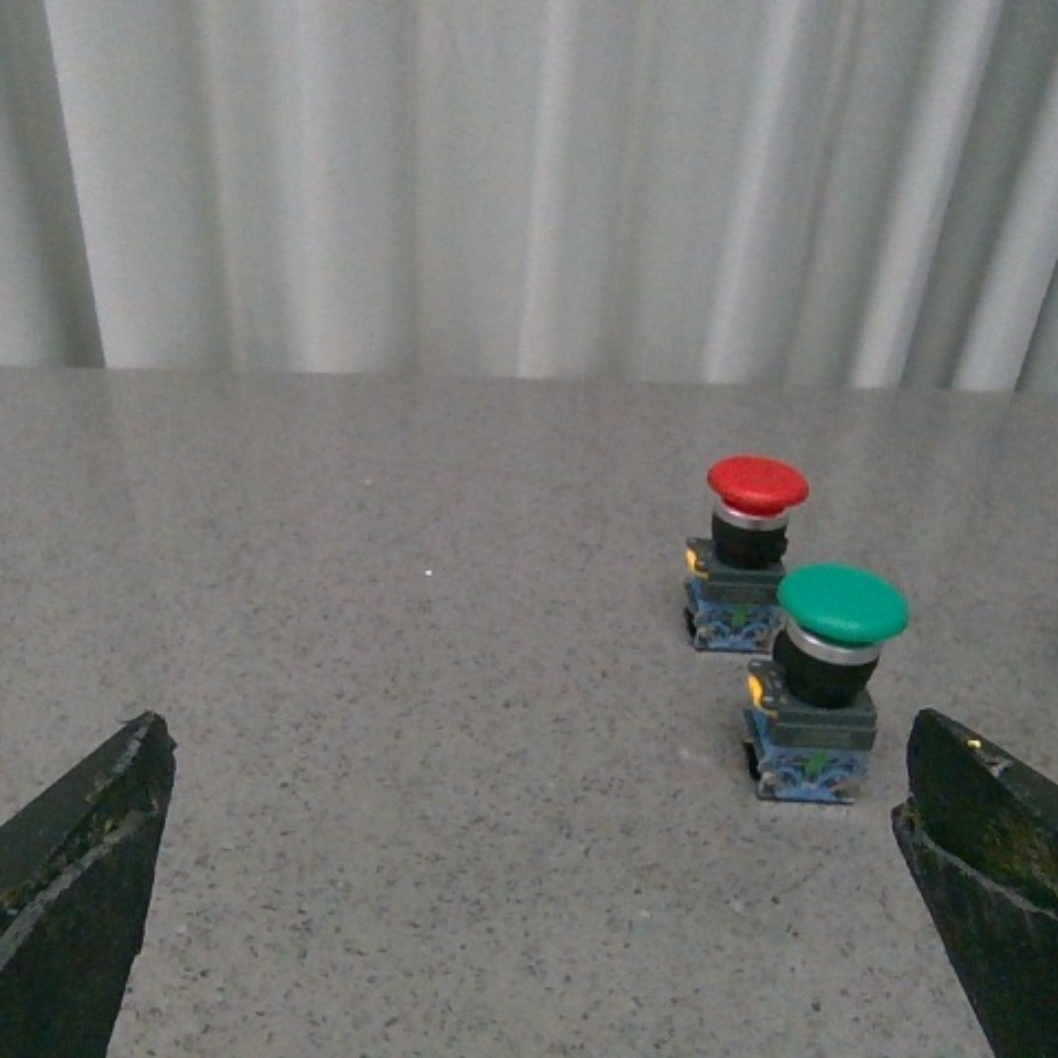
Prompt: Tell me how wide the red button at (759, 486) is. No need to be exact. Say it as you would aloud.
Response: Four centimetres

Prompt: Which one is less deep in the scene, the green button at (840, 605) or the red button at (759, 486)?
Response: The green button

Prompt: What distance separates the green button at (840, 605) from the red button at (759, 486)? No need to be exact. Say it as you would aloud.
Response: Eight centimetres

